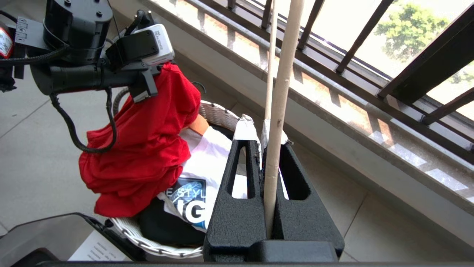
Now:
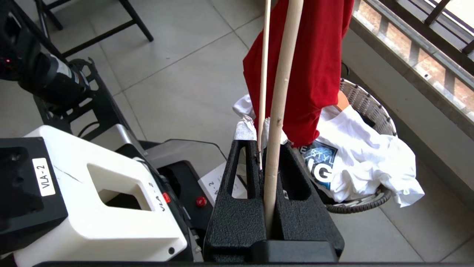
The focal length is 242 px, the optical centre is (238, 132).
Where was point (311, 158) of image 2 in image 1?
[179, 200]
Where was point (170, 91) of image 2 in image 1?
[26, 155]
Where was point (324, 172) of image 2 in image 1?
[197, 211]
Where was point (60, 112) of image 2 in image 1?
out of view
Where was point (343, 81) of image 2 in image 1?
[199, 102]
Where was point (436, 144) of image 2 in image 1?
[311, 132]
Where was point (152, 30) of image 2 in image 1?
out of view
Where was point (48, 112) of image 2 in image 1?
out of view
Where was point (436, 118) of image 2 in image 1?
[301, 111]
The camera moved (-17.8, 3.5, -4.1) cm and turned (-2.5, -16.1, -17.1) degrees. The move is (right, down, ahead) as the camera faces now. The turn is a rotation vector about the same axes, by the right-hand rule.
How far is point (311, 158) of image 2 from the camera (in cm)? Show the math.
In image 1: (179, 200)
Lens distortion: small
With the camera's turn undone = (179, 200) rotated by (2.5, 16.1, 17.1) degrees = (232, 177)
Parallax in x = 232 - 311 = -79 px
Pixels from centre = 232 - 238 = -6 px
Depth = (focal length × move right - pixels from centre × move ahead) / parallax = (242 × (-17.8) - (-6) × (-4.1)) / (-79) = (-4307.6 - 24.6) / (-79) = -4332.2 / (-79) = 54.8 cm
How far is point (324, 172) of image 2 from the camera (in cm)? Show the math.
In image 1: (197, 211)
Lens distortion: small
With the camera's turn undone = (197, 211) rotated by (2.5, 16.1, 17.1) degrees = (245, 193)
Parallax in x = 245 - 324 = -79 px
Pixels from centre = 245 - 238 = 7 px
Depth = (focal length × move right - pixels from centre × move ahead) / parallax = (242 × (-17.8) - 7 × (-4.1)) / (-79) = (-4307.6 - (-28.7)) / (-79) = -4278.9 / (-79) = 54.2 cm
